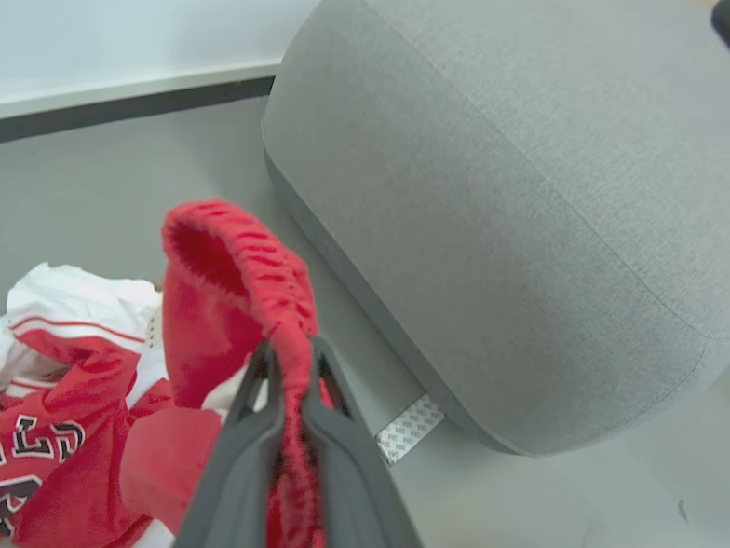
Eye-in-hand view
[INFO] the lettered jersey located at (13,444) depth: 11.1 in.
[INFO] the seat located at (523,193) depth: 17.4 in.
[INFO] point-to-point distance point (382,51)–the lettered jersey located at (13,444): 19.2 in.
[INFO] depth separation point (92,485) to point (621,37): 11.0 in.
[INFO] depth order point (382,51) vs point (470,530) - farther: Point (470,530).
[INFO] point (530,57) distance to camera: 19.7 in.
